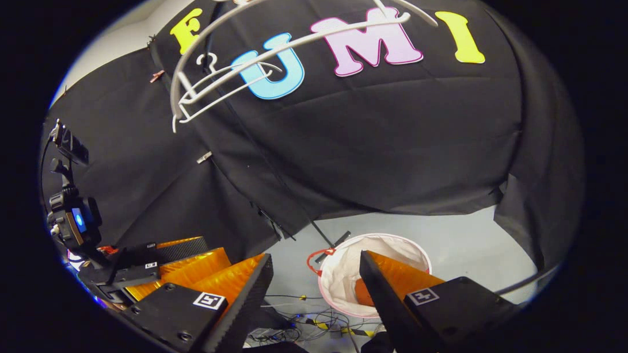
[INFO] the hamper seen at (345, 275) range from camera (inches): 29.0
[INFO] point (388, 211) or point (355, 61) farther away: point (388, 211)
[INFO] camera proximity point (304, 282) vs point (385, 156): point (385, 156)
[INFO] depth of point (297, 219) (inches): 61.7
